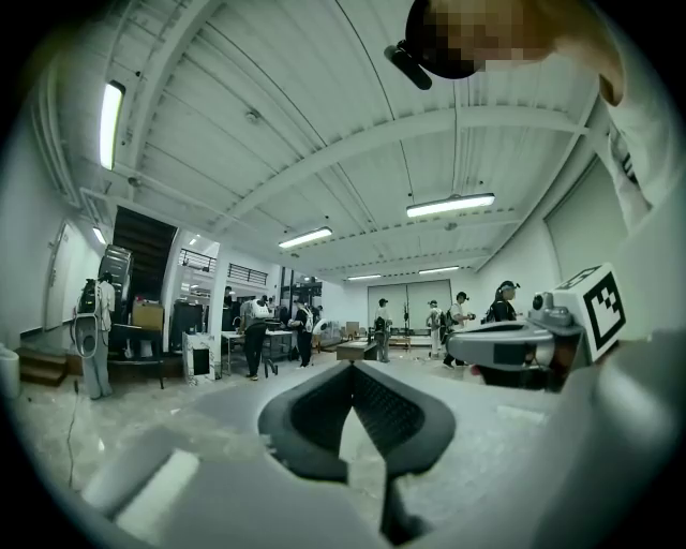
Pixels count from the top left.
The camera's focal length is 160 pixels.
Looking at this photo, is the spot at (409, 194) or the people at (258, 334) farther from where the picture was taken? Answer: The people at (258, 334).
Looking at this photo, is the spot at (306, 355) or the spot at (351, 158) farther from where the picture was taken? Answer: The spot at (306, 355).
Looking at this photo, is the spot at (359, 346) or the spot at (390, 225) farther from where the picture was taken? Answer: The spot at (390, 225).
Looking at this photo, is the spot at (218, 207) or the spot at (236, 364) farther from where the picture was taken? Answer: The spot at (236, 364).
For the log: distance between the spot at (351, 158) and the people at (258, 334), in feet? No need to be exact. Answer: 10 ft.
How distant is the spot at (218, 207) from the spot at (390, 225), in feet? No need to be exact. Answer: 10 ft.
